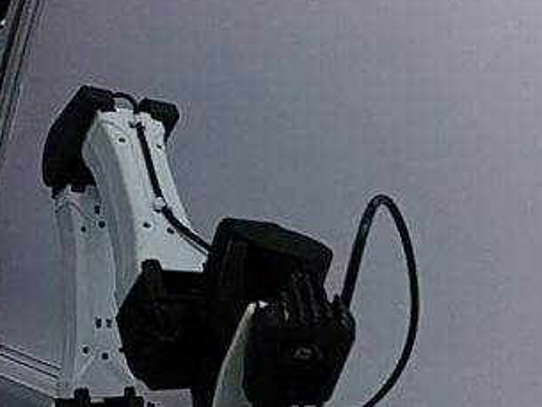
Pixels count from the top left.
Is the separation between the spot at pixel x=271, y=377 and the camera under 500mm? -> Yes
Is the spot at pixel x=246, y=294 farther from the camera than the spot at pixel x=31, y=320? -> No
Estimate depth: the spot at pixel x=331, y=336. In mm, please. -> 214mm
how far away is the spot at pixel x=41, y=397 from the camera in this shot
In mm, please. -> 700mm
distance camera the spot at pixel x=267, y=167
In mm, please. -> 688mm
Tell me the distance between the spot at pixel x=31, y=320 and the spot at pixel x=331, y=336. In mm, please. -> 643mm
Tell me the distance from the viewpoint to the spot at pixel x=422, y=59. In mm, please. -> 649mm
